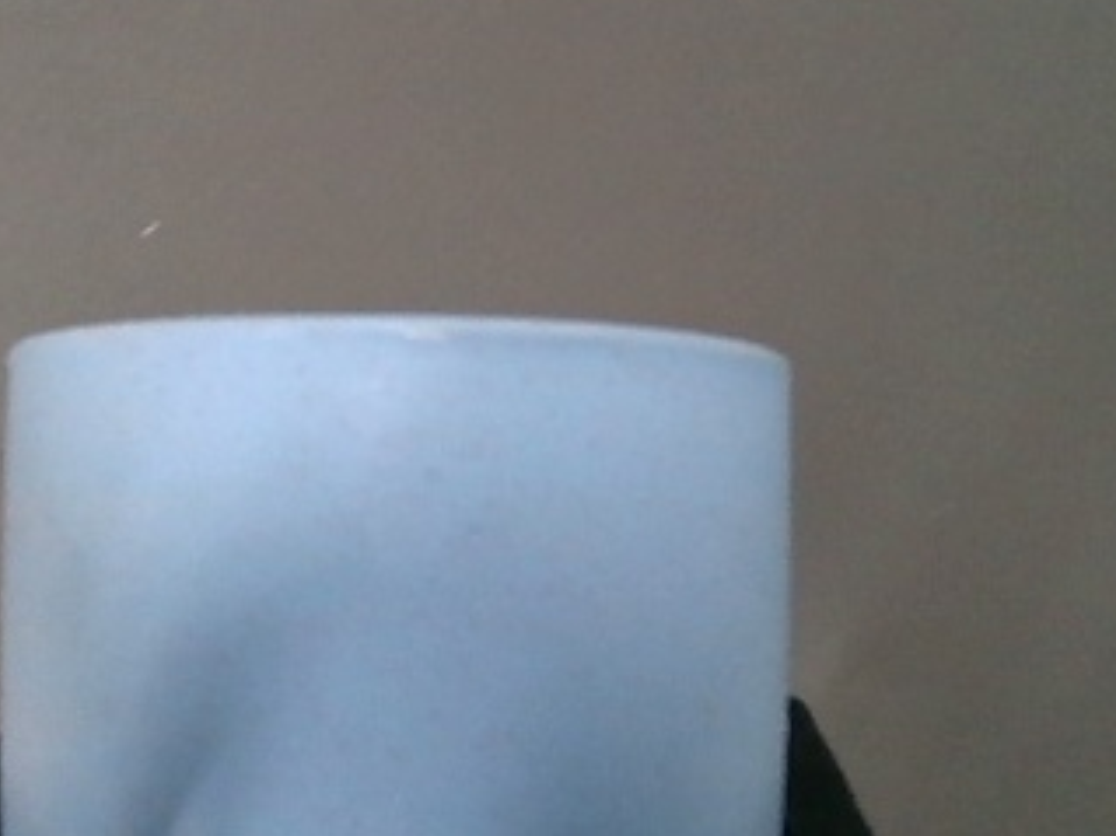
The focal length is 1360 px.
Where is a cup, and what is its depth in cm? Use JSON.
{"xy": [393, 613], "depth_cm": 10.1}
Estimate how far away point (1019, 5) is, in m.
0.525
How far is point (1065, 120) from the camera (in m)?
0.540
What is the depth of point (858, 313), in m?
0.557
